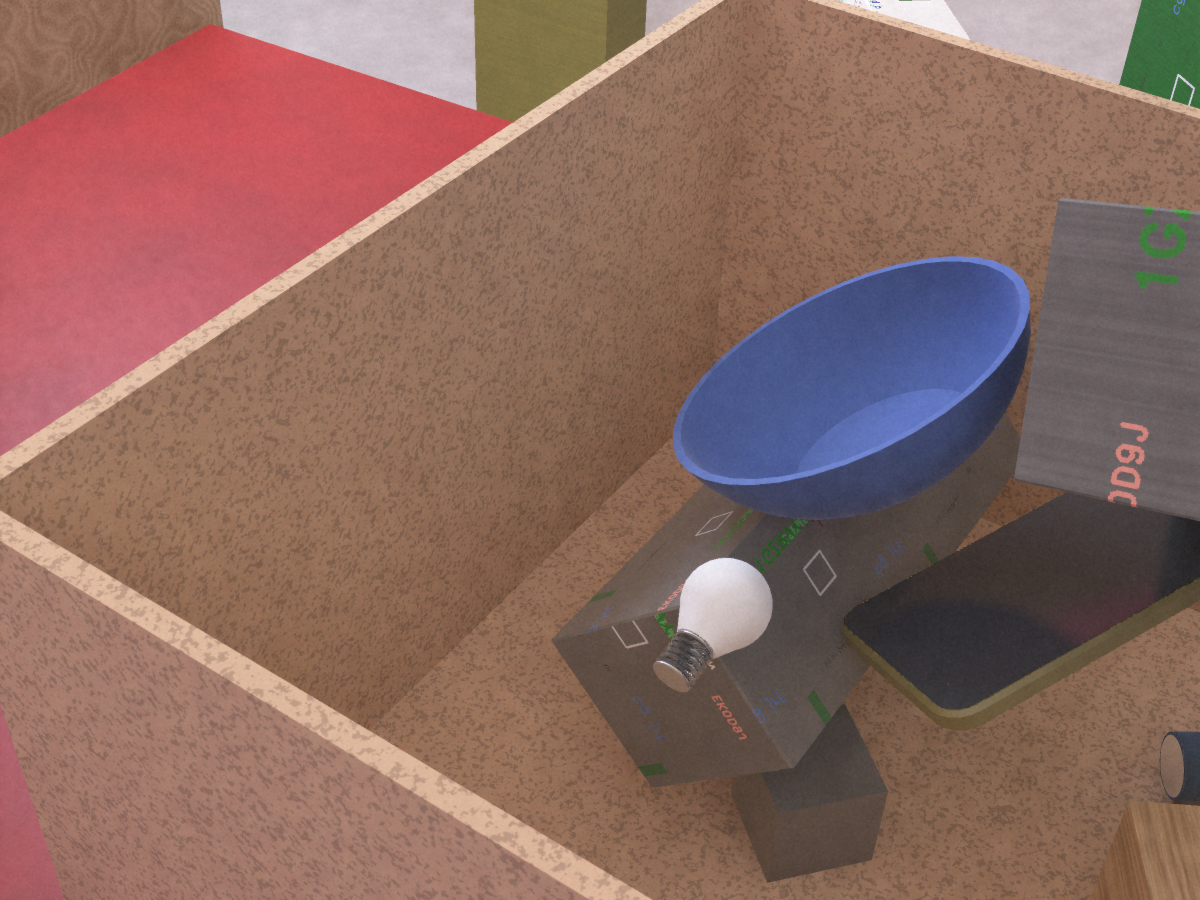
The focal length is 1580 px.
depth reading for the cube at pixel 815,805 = 54.6 cm
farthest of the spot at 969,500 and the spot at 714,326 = the spot at 714,326
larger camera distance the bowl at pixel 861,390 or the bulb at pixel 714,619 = the bowl
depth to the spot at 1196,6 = 57.4 cm
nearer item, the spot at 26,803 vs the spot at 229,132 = the spot at 26,803
